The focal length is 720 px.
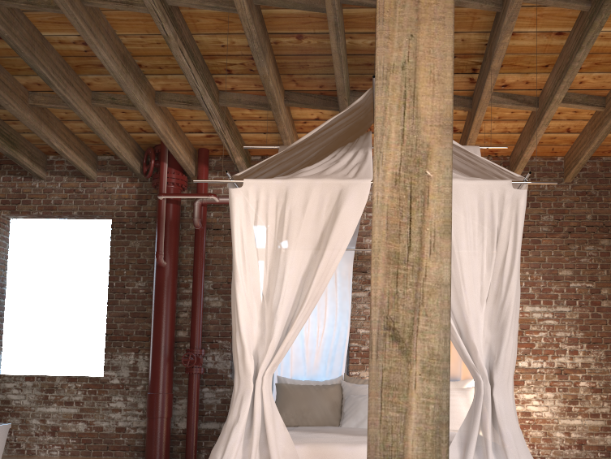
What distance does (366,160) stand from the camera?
4.64 metres

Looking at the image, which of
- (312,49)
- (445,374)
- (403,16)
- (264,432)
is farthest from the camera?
(312,49)

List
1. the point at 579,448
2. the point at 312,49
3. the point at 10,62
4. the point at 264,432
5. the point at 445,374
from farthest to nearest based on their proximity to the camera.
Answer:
the point at 579,448
the point at 10,62
the point at 312,49
the point at 264,432
the point at 445,374

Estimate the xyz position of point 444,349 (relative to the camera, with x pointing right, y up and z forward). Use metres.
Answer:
(0.49, -0.42, 2.47)

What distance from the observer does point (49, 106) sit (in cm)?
691

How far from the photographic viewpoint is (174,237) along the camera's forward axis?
784 centimetres

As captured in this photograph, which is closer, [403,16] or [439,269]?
[439,269]

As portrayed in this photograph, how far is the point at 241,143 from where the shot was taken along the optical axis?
7.66m

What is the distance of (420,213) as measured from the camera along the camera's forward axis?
8.48 feet

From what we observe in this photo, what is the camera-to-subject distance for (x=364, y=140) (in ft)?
16.5

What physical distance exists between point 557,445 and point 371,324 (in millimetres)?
5610

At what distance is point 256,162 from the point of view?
323 inches

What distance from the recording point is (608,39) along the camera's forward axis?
18.2ft

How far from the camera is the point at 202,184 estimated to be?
26.1ft

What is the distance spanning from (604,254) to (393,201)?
227 inches

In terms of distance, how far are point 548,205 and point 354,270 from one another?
87.5 inches

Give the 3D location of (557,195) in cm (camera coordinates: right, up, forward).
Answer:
(274, 37, 776)

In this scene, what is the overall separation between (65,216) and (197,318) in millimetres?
2061

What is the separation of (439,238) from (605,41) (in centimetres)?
379

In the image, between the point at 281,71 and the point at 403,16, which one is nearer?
the point at 403,16

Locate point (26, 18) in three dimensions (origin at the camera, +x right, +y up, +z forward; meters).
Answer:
(-2.06, 1.53, 5.64)

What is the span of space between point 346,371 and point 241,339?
3.65 meters

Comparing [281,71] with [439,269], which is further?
[281,71]
